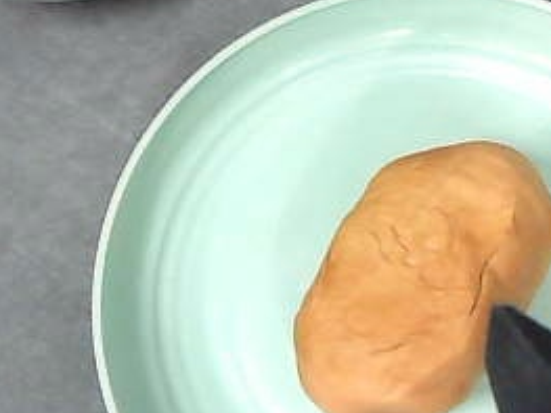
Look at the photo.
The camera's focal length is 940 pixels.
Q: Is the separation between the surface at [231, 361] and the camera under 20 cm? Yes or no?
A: no
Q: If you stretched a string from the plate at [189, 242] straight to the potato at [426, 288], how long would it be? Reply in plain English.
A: About 10.2 cm, straight-line.
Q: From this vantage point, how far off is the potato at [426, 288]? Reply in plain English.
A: Roughly 25.7 cm from the viewpoint.
